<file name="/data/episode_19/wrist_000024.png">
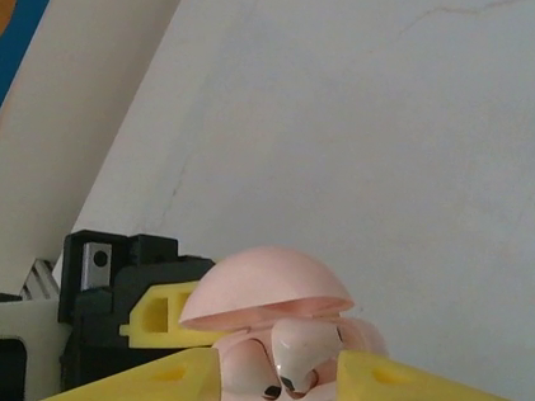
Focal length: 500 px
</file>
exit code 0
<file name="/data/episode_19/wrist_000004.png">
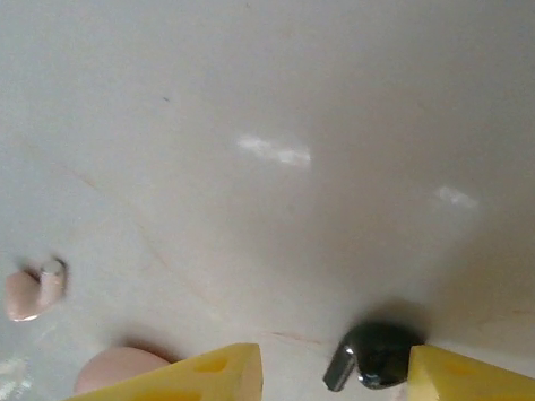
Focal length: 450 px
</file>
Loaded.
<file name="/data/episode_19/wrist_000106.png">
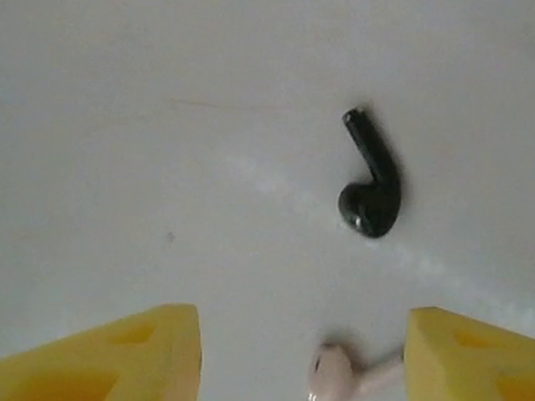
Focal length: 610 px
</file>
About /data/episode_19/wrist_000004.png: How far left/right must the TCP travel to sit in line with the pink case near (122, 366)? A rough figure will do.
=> left: 68 mm
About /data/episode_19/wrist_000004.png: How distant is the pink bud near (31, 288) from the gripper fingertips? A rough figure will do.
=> about 115 mm
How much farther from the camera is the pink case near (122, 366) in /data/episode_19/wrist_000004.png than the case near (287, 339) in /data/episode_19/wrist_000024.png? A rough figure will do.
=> 29 mm
